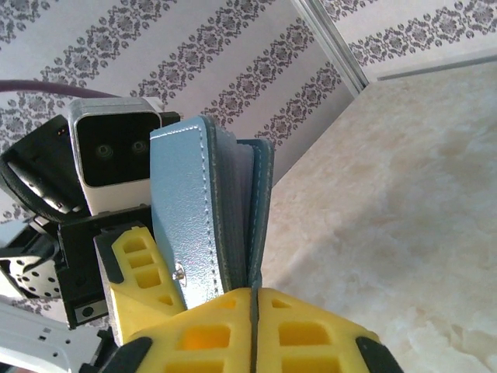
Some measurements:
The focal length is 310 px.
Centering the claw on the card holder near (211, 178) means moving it one centimetre to the left and four centimetres up.
